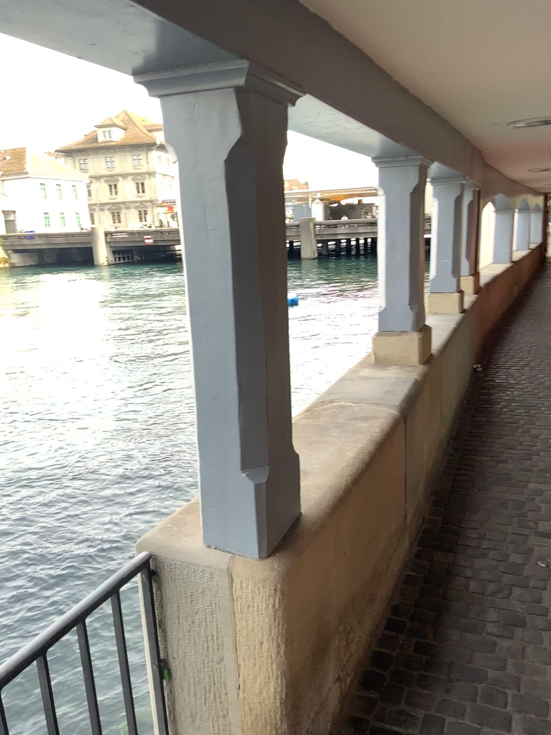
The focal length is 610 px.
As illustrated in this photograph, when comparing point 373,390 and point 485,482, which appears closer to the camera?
point 373,390

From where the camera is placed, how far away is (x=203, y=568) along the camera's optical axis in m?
1.57

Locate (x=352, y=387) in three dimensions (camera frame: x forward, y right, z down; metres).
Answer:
(3.02, 0.39, 0.14)

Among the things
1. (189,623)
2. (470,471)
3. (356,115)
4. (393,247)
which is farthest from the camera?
(470,471)

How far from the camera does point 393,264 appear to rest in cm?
337

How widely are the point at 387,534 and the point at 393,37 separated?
1.91m

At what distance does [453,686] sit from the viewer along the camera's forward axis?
6.74 feet

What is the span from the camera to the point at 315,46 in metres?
1.65

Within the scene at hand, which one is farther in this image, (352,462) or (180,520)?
(352,462)

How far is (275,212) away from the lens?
145 cm

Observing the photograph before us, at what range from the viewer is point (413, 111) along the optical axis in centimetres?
285

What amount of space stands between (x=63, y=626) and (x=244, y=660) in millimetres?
488

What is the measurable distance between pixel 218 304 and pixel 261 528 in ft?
1.87

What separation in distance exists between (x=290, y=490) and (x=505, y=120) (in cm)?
313

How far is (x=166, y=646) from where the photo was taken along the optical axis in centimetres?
168

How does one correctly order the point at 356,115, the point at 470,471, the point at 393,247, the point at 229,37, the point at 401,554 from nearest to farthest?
1. the point at 229,37
2. the point at 356,115
3. the point at 401,554
4. the point at 393,247
5. the point at 470,471

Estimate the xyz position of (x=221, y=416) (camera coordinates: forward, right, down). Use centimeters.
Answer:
(149, -13, 14)

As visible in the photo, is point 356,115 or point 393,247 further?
point 393,247

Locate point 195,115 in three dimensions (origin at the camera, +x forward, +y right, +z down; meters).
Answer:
(1.34, -0.17, -0.54)

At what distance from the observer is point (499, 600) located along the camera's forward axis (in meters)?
2.48

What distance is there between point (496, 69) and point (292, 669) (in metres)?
2.22

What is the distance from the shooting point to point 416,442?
10.8ft

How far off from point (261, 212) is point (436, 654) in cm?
173
